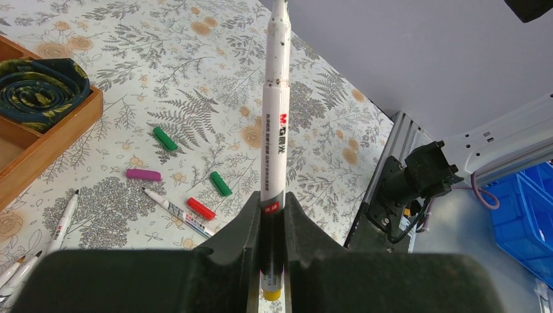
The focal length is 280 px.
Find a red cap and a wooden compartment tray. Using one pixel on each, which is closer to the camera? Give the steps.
Red cap: pixel (208, 214), depth ≈ 37.7 cm
Wooden compartment tray: pixel (31, 149), depth ≈ 28.3 cm
Comparison: 28.3 < 37.7
Closer to the camera: wooden compartment tray
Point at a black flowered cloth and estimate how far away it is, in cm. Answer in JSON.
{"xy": [45, 85], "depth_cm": 32.9}
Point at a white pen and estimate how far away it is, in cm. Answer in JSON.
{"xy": [68, 215], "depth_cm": 30.3}
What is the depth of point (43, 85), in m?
0.33
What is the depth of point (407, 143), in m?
0.73
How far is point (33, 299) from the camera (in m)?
0.03
